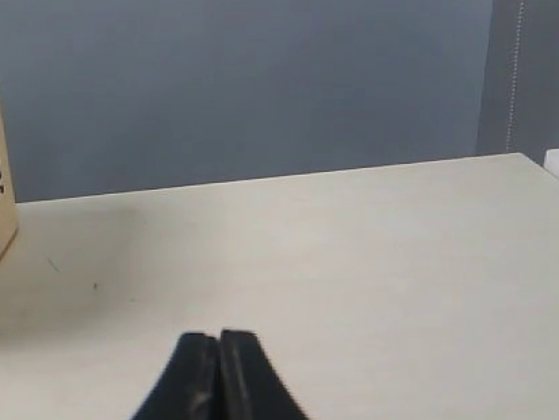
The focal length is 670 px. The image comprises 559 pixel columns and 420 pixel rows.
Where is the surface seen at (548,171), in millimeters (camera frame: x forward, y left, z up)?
(679, -261, 38)

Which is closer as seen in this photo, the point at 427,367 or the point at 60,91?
the point at 427,367

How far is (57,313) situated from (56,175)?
53.4cm

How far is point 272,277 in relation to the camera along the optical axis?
1.720ft

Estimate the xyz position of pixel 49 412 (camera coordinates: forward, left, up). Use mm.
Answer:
(398, 139, -123)

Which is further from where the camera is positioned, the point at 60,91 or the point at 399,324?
the point at 60,91

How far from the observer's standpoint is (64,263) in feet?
1.82

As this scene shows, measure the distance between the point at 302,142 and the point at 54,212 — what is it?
464mm

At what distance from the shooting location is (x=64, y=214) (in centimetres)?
63.4

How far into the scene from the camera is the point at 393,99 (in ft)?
3.30

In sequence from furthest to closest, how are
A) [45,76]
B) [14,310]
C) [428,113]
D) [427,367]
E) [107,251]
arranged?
[428,113]
[45,76]
[107,251]
[14,310]
[427,367]

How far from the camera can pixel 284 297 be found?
49.9cm

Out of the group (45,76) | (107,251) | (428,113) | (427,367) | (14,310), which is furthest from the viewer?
(428,113)

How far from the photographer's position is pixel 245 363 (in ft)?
0.34

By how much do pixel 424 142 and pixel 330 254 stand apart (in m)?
0.54

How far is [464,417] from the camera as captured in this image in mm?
389

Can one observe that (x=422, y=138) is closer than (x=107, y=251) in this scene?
No

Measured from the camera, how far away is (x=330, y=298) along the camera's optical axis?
0.50 metres

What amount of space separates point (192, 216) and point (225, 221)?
3.4cm

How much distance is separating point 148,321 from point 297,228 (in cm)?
17.4

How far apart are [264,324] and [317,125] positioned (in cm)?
57.7

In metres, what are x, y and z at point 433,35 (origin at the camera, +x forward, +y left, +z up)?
(0.975, -0.218, 0.248)

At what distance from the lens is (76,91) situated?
0.92 meters
